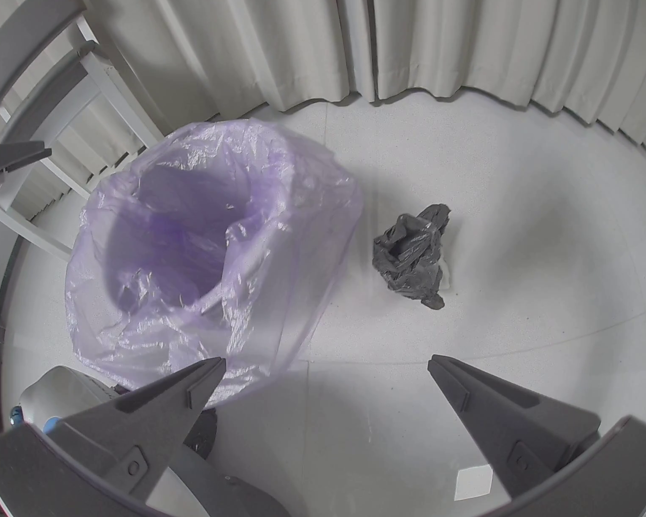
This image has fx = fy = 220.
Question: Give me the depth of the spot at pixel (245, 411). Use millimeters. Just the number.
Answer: 297

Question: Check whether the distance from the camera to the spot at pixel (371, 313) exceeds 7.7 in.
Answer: yes

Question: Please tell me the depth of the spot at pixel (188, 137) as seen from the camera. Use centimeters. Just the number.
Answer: 20.9

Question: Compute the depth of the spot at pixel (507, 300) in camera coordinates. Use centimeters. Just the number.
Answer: 29.2

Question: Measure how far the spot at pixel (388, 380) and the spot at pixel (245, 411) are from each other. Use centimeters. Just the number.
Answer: 22.9

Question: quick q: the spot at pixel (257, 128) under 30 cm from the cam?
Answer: yes

